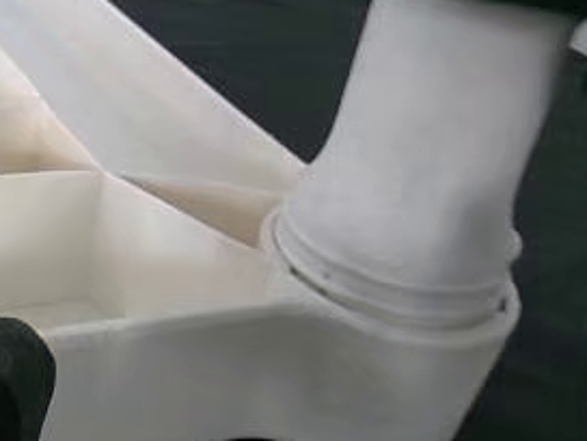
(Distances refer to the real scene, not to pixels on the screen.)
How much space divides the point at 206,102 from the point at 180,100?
1.4 centimetres

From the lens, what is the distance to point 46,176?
0.185m

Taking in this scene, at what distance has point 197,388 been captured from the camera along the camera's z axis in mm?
163

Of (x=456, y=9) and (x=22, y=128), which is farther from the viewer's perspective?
(x=22, y=128)

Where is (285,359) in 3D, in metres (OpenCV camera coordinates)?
(-0.001, 0.027, 0.171)

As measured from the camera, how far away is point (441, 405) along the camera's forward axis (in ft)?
0.594

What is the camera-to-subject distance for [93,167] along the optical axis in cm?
20.0

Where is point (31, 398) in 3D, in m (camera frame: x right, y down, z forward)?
(-0.027, 0.018, 0.090)

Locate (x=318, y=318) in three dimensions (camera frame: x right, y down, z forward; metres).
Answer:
(0.005, 0.019, 0.172)

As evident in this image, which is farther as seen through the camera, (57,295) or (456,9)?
(57,295)

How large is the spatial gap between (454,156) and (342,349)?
43 millimetres

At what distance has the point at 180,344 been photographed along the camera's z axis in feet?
0.513

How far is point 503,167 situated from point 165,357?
75 millimetres

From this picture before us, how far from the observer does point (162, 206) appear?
0.189m

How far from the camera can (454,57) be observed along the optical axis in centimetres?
16.0

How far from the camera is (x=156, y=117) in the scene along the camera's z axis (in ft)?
0.908

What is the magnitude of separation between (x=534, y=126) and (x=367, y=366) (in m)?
0.057

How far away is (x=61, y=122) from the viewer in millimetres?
218

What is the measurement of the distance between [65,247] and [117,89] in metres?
0.115
